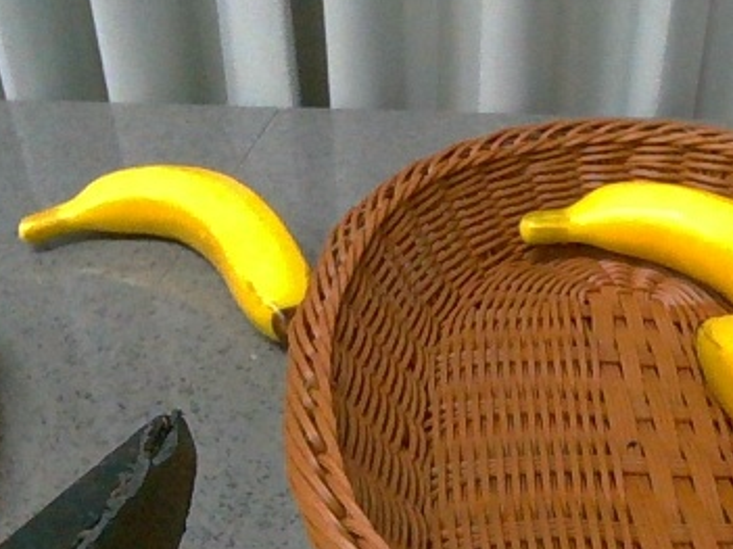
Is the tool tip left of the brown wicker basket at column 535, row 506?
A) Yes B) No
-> A)
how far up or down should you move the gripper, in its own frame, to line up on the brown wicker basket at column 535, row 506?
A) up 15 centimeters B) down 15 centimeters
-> B)
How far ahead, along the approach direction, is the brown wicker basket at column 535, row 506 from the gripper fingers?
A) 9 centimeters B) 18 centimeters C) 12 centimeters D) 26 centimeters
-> C)
